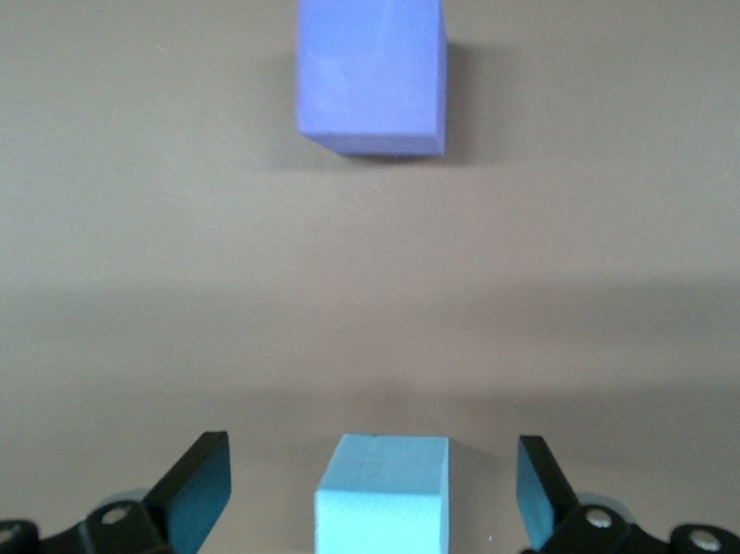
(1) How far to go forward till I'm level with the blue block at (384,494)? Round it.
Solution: roughly 5 centimetres
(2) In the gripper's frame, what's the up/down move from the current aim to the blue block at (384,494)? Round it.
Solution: down by 5 centimetres
